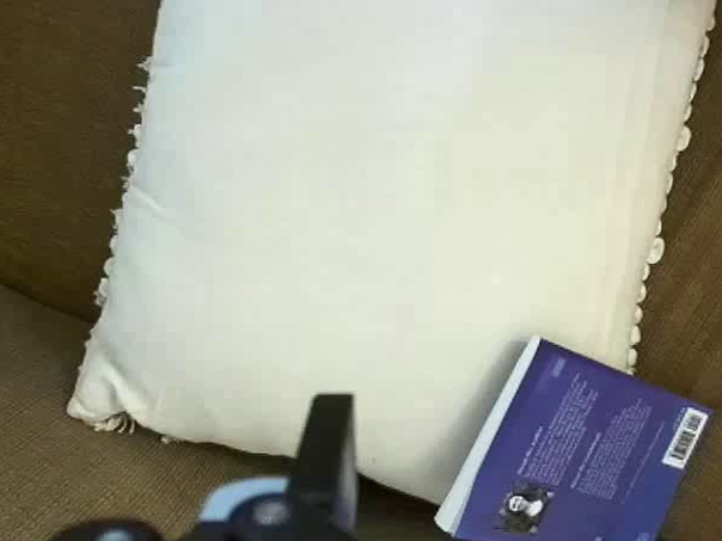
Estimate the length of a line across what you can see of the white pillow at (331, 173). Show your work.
True size ~ 40.5 cm
Edges: (136, 134), (658, 239)
Size in the image = sqrt((658 - 136)**2 + (239 - 134)**2) = 532 px
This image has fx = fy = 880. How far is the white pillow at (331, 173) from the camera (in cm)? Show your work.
Depth = focal length * true size / size in the image = 880 * 40.5 / 532 = 67.0 cm
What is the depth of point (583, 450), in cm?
66.6
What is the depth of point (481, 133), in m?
0.610
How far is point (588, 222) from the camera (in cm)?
63.1
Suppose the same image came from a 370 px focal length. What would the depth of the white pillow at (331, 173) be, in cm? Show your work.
Depth = focal length * true size / size in the image = 370 * 40.5 / 532 = 28.2 cm
